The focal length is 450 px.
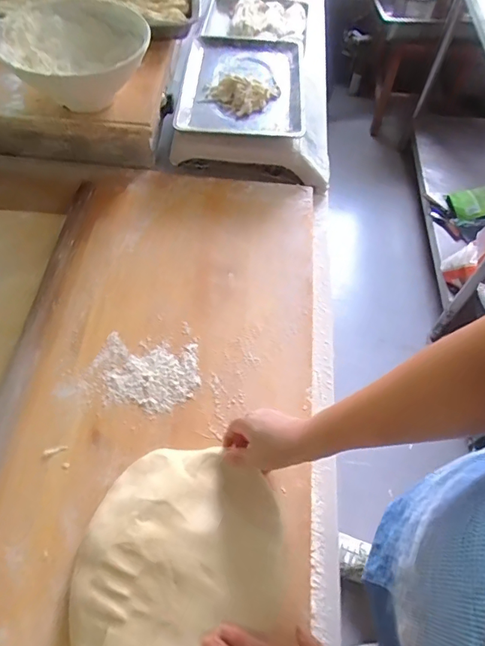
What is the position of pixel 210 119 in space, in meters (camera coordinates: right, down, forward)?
(-0.059, -0.373, 0.828)

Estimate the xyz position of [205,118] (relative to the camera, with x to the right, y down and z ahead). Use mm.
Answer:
(-69, -376, 834)

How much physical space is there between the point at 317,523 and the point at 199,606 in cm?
18.4

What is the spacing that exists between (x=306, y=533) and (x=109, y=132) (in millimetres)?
620

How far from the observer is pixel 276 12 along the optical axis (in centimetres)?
110.6

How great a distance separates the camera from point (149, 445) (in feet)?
1.965

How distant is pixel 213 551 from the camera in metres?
0.505

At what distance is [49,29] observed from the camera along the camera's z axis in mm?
643

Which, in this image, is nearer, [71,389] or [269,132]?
[71,389]

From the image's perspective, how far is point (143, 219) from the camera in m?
0.785

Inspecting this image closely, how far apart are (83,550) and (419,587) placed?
35.1cm

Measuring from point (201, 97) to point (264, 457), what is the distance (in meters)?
0.685

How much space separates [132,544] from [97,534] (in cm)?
4.3

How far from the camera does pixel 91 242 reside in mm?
739

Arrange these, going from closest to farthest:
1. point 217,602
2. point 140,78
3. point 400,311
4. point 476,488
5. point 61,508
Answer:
point 476,488 → point 217,602 → point 61,508 → point 140,78 → point 400,311

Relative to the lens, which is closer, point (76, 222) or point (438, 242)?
point (76, 222)

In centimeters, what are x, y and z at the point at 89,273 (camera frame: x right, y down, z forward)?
(-24.1, -7.9, 71.4)

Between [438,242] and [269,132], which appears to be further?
[438,242]

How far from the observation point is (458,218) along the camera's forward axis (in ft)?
5.122

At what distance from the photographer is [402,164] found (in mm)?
1966

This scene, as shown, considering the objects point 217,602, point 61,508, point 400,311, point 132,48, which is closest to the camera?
point 217,602

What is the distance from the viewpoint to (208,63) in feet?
2.963

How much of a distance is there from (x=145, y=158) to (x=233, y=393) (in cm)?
49.3
